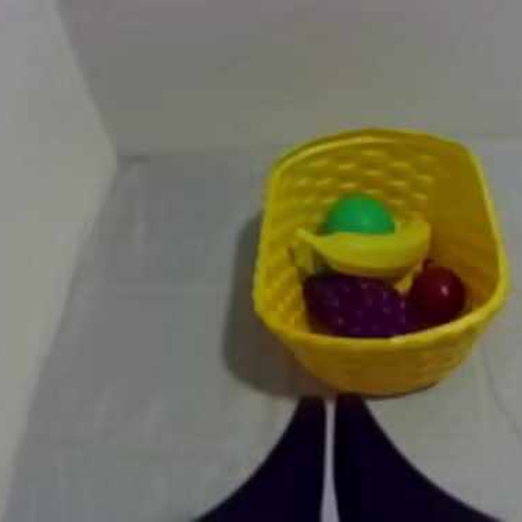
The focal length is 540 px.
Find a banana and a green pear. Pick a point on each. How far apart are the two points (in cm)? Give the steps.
Banana: at (367, 250), depth: about 44.7 cm
Green pear: at (357, 215), depth: about 48.9 cm
Gap in the image plane: about 3.3 cm
Depth gap = 48.9 - 44.7 = 4.2 cm
Distance = sqrt(gap in the image plane^2 + depth gap^2) = sqrt(3.3^2 + 4.2^2) = 5.3 cm
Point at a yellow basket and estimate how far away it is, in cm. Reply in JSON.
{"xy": [385, 360], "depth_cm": 36.2}
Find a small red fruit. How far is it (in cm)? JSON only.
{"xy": [439, 295], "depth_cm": 45.7}
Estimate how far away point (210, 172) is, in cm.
66.1
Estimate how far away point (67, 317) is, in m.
0.540
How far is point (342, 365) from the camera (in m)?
0.379
